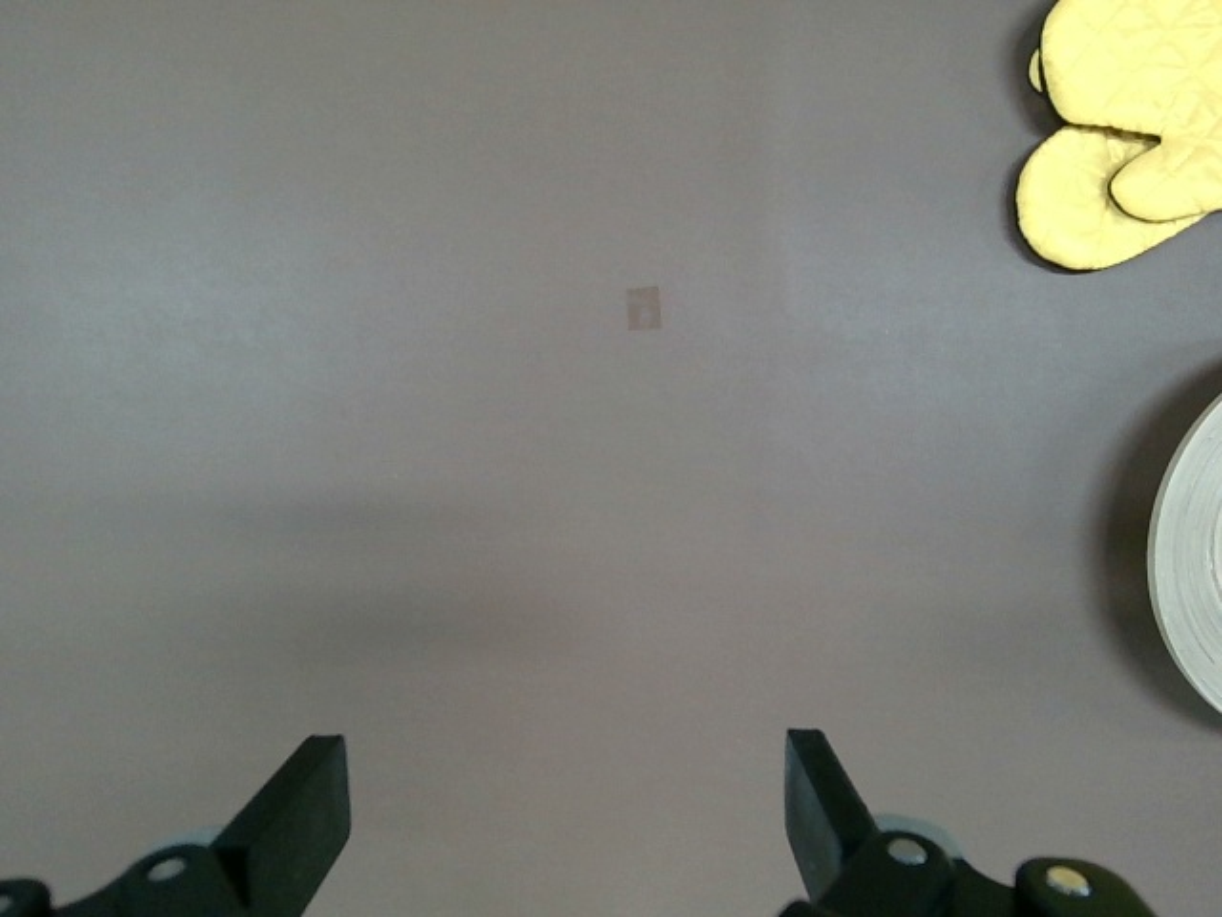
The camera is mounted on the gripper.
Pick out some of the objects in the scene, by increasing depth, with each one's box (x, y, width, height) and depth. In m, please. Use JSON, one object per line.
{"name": "yellow oven mitt", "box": [1031, 0, 191, 222], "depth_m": 0.481}
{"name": "yellow oven mitt", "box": [1016, 126, 185, 145], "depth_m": 0.503}

